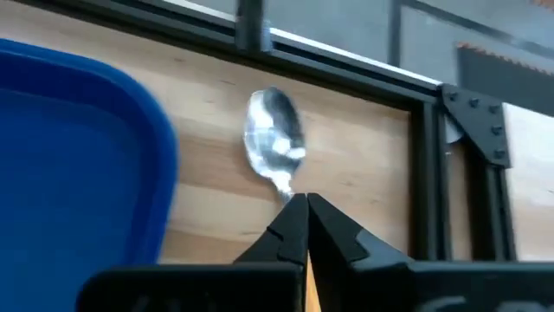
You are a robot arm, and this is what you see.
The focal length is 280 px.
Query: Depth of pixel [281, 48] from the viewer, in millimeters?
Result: approx. 200mm
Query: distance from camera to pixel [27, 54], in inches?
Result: approx. 5.9in
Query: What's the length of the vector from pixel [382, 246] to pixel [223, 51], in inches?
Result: approx. 7.0in
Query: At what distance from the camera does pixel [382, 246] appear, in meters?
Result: approx. 0.065m
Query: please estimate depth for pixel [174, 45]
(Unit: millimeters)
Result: approx. 198mm
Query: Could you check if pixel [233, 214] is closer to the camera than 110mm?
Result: no
